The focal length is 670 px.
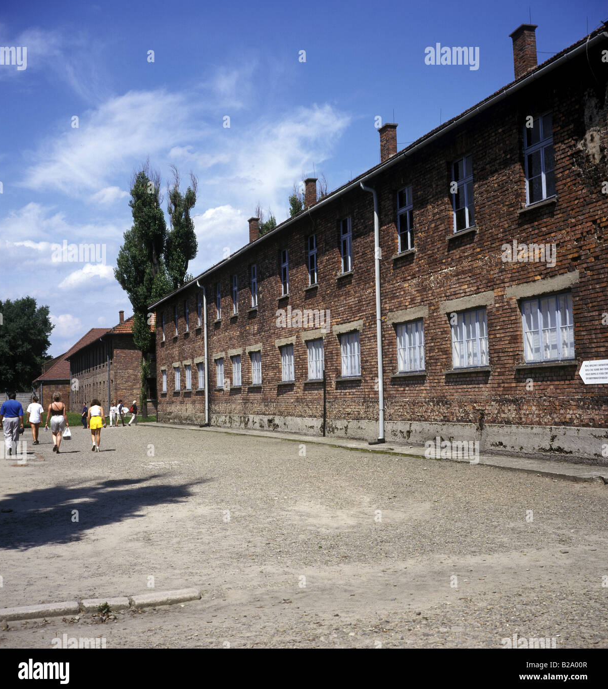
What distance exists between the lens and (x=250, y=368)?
92.1 feet

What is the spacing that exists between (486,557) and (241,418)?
906 inches

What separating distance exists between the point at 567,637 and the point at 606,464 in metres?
8.18

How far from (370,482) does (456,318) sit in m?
5.90

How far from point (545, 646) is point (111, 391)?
179ft

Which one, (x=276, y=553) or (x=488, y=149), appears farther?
(x=488, y=149)

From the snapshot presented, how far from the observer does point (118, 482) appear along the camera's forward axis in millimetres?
11953

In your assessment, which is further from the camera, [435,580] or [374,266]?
[374,266]

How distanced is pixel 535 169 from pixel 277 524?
928cm

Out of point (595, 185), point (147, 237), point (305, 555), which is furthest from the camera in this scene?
point (147, 237)

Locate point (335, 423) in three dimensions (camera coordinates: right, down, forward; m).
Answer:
(0.97, 2.41, 20.71)

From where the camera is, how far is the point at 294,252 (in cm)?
2398

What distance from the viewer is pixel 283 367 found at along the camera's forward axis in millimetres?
24891

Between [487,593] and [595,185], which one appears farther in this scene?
[595,185]

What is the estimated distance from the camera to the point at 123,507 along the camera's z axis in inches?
365

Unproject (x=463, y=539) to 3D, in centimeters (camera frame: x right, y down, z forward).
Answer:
(164, 200, 691)

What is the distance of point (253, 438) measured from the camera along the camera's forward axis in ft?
73.8

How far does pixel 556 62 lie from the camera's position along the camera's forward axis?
11974 mm

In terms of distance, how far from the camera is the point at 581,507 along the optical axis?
8.38 meters

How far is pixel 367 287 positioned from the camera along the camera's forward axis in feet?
62.7

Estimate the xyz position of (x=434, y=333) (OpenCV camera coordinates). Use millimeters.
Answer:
(3149, -276, 16302)

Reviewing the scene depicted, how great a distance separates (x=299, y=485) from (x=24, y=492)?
176 inches
